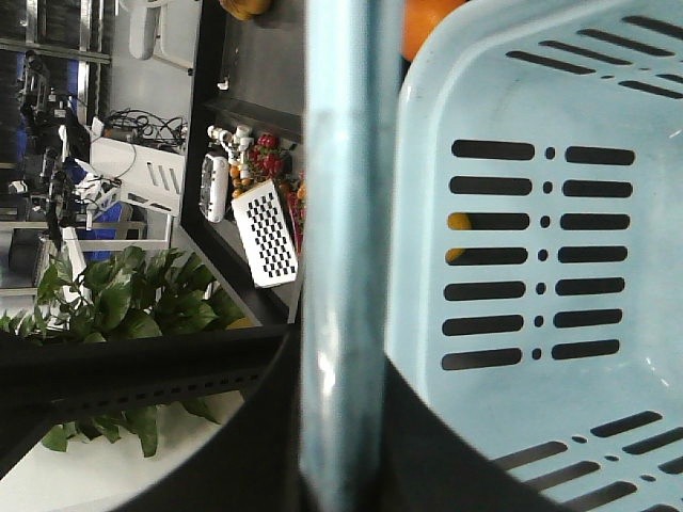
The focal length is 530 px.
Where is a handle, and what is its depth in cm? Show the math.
Pixel: (342, 159)
Endpoints: (304, 255), (387, 256)
Size in pixels = sqrt((387 - 304)**2 + (256 - 255)**2) = 83 px
Actual size ~ 1.2 cm
Distance = focal length * actual size / size in pixels = 530 * 1.2 / 83 = 7.7 cm
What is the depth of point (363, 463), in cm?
7.2
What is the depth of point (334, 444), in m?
0.083
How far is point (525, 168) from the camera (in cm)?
26.0
